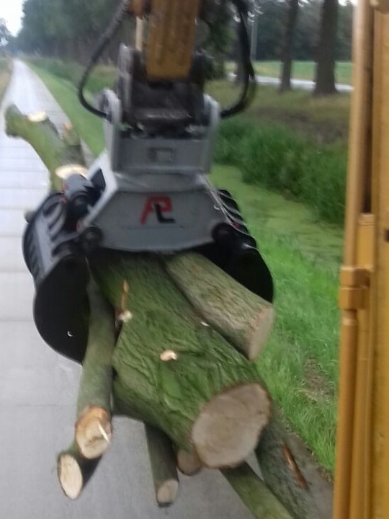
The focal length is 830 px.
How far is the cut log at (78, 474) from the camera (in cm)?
294.1
